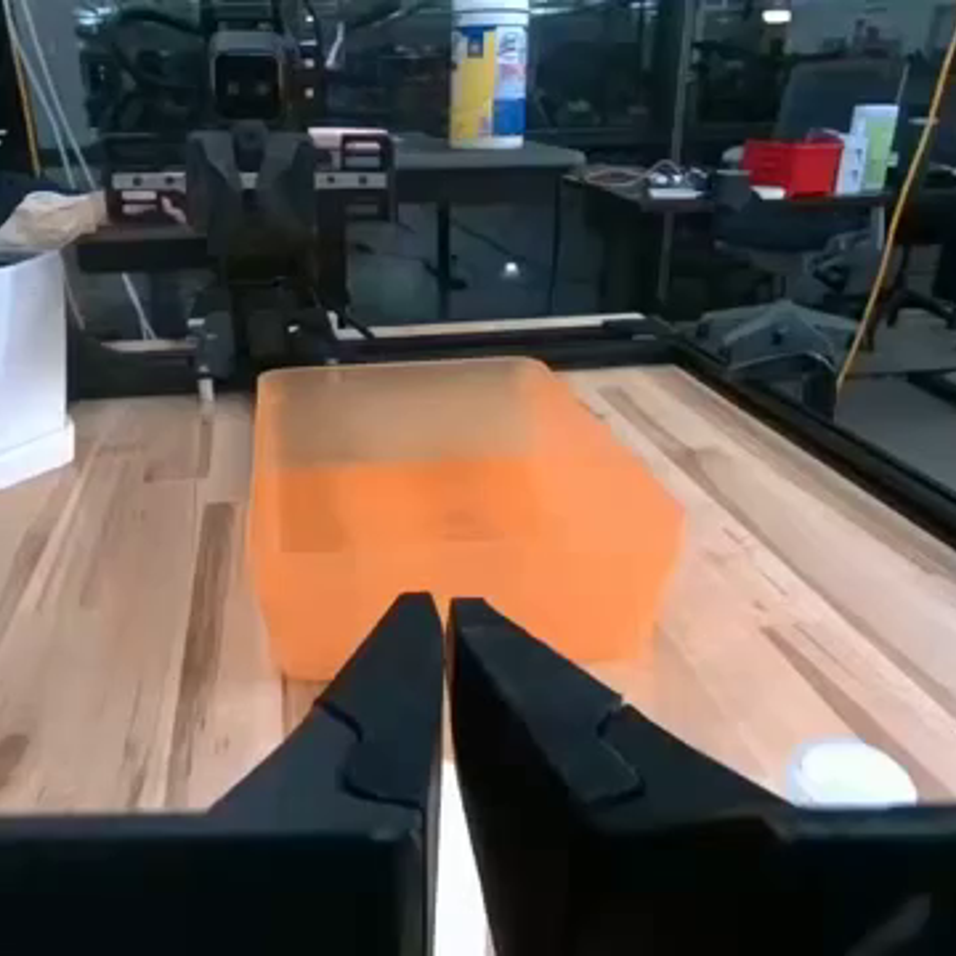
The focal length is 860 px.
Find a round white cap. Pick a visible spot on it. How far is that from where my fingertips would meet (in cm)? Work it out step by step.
Where the fingertips would meet: at (450, 628), depth ≈ 10.9 cm
Round white cap: at (843, 774), depth ≈ 23.4 cm
Ahead = object depth - fingertip depth = 23.4 - 10.9 = 12.5 cm
Right of the fingertips ≈ 12.0 cm
Down from the fingertips ≈ 6.2 cm
Straight-line distance = √(ahead² + right² + down²) = √(12.5² + 12.0² + 6.2²) = 18.4 cm
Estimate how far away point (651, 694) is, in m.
0.361
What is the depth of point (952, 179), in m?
2.508
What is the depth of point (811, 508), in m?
0.510
